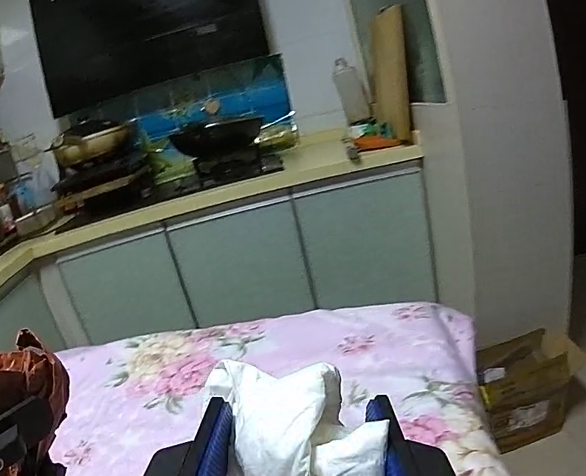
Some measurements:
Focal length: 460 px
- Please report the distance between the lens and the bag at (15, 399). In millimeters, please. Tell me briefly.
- Depth: 153 mm.
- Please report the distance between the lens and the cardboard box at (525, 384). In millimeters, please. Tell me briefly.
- Depth: 993 mm.
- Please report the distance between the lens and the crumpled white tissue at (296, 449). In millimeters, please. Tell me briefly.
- Depth: 98 mm.
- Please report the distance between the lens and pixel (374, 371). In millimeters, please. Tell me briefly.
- Depth: 465 mm.
